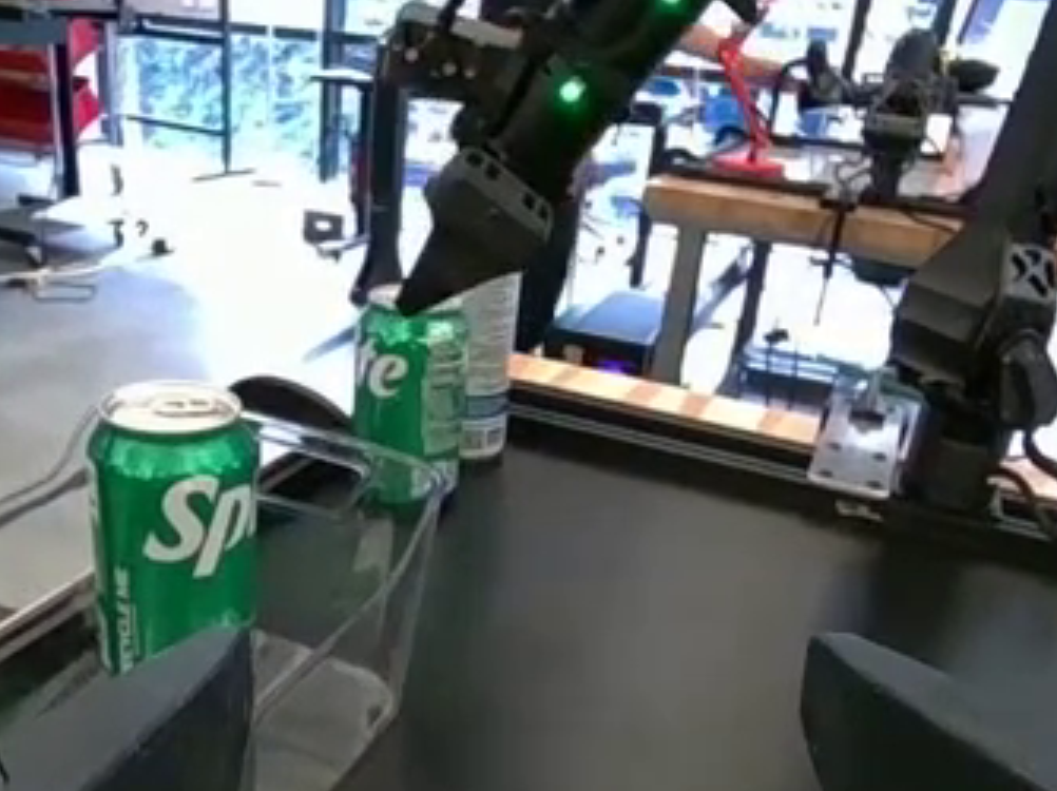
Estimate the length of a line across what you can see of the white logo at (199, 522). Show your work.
True size ~ 3.6 cm
Endpoints: (162, 508), (245, 540)
Apparent size = sqrt((245 - 162)**2 + (540 - 508)**2) = 89 px
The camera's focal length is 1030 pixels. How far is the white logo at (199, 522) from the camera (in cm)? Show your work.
Depth = focal length * true size / apparent size = 1030 * 3.6 / 89 = 41.7 cm
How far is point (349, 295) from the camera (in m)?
3.915
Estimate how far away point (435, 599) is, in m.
0.533
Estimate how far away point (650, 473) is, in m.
0.699
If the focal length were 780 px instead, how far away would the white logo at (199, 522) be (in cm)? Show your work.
Depth = focal length * true size / apparent size = 780 * 3.6 / 89 = 31.6 cm
